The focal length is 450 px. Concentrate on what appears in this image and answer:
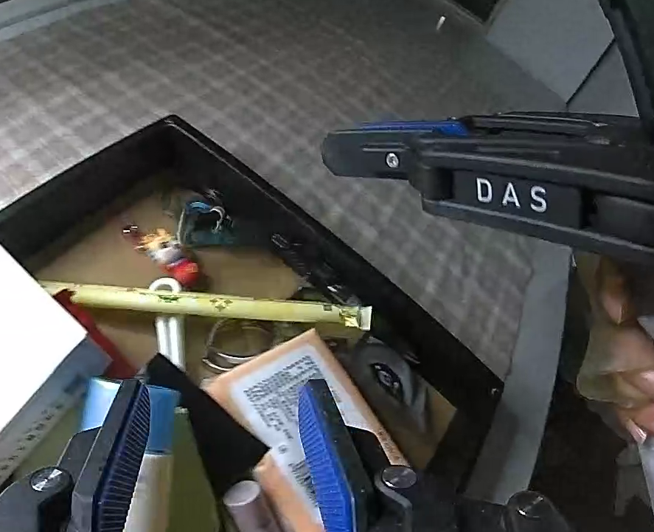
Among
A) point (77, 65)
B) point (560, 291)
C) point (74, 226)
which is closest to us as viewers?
point (74, 226)

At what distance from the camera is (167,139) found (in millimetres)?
351

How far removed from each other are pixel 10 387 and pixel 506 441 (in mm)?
390

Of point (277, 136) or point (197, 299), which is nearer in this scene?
point (197, 299)

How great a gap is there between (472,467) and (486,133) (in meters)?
0.228

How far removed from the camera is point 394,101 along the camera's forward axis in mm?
628

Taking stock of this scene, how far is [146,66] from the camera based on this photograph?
1.484 feet

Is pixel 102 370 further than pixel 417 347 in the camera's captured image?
No

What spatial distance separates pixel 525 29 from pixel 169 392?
137.9 centimetres

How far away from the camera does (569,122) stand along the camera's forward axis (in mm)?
156

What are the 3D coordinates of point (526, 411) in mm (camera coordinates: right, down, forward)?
(206, 140, 407)

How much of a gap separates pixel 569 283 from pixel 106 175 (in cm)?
59.4

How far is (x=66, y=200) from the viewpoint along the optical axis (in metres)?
0.283

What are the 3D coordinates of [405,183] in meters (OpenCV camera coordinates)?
(0.093, -0.093, 0.512)

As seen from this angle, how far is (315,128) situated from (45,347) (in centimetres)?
39.8

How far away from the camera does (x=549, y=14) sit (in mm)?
1062

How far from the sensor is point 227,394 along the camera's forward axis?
235mm

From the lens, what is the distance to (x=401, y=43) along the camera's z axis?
2.649ft

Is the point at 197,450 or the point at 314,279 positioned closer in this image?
the point at 197,450

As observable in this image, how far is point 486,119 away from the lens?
0.182 m

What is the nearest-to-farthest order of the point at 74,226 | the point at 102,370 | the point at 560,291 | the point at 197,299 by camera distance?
the point at 102,370
the point at 197,299
the point at 74,226
the point at 560,291

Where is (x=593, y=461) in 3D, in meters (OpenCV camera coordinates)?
(0.637, 0.426, 0.842)

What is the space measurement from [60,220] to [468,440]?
13.64 inches
